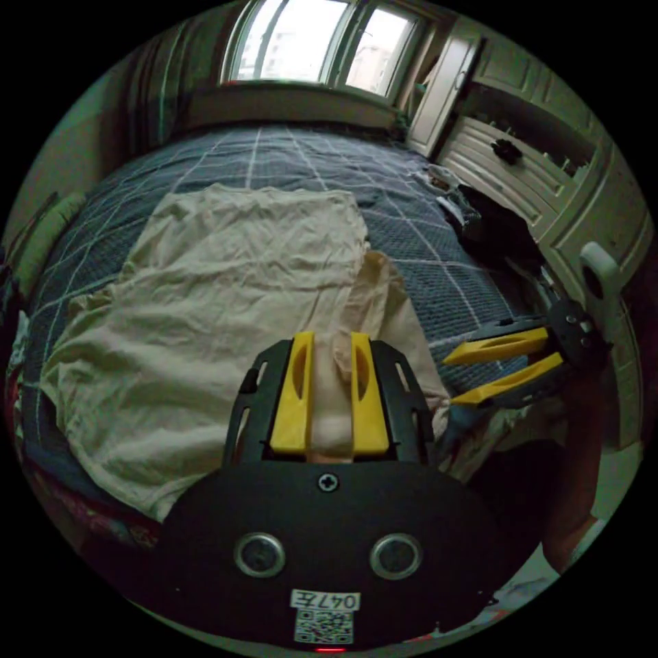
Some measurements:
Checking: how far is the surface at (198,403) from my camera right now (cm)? approximately 17.5 cm
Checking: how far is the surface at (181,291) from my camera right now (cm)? approximately 22.9 cm
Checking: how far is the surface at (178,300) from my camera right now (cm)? approximately 22.2 cm
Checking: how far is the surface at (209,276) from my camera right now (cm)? approximately 25.4 cm
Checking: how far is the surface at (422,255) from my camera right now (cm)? approximately 44.1 cm
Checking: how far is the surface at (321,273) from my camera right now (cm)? approximately 31.0 cm
